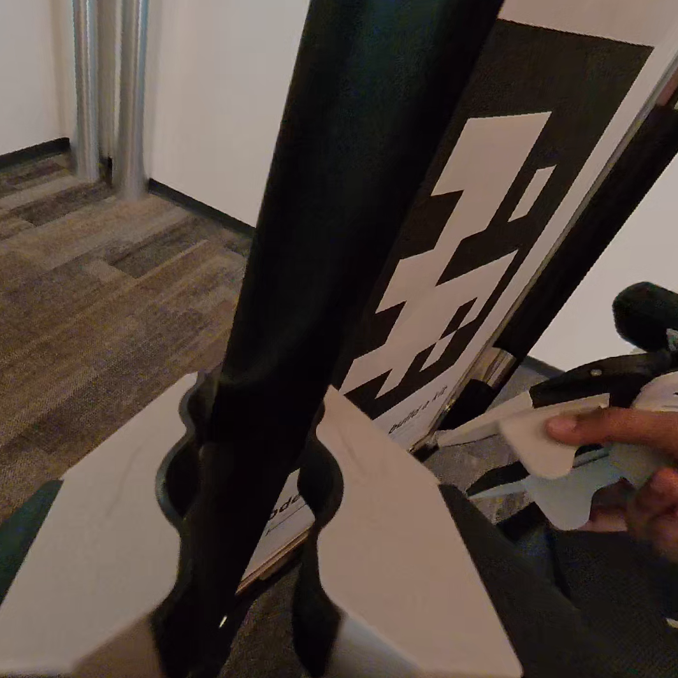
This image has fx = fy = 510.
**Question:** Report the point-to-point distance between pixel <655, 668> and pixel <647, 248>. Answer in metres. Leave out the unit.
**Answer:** 1.80

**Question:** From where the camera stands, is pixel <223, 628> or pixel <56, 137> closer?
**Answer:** pixel <223, 628>

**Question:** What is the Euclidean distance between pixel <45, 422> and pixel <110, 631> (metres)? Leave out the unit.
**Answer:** 1.48

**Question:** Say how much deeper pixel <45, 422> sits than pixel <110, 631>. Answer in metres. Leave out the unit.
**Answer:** 1.23

